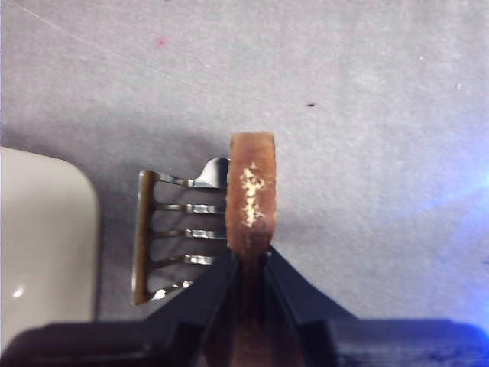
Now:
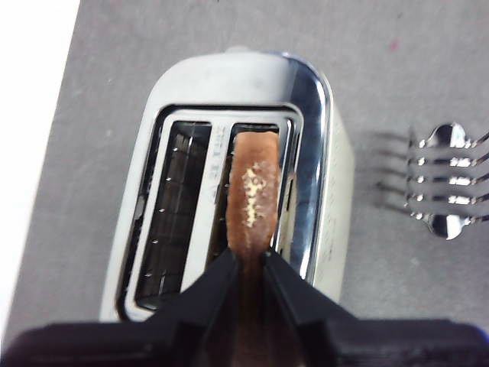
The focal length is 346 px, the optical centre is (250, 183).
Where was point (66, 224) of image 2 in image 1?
out of view
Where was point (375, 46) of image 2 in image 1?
[139, 41]
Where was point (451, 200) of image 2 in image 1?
hidden
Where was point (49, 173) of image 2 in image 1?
out of view
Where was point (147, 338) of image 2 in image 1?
on the gripper
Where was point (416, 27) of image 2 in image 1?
[188, 17]
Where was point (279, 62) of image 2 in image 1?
out of view
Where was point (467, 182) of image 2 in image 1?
hidden
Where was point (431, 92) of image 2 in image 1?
[205, 112]
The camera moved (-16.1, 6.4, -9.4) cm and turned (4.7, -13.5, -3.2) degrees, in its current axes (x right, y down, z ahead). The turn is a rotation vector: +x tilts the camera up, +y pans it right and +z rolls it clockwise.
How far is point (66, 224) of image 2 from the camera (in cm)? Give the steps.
In image 1: out of view, so can't triangulate
Depth ≈ 54.2 cm
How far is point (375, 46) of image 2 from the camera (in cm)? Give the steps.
In image 1: (139, 41)
Lens distortion: small
Corrected for the turn = (139, 41) rotated by (-4.7, 13.5, 3.2) degrees = (233, 75)
Parallax in x = 233 - 375 = -142 px
Pixels from centre = 233 - 250 = -17 px
Depth = (focal length · move right - pixels from centre · move ahead) / parallax = (346 · (-16.1) - (-17) · (-9.4)) / (-142) = (-5570.6 - 159.8) / (-142) = -5730.4 / (-142) = 40.4 cm
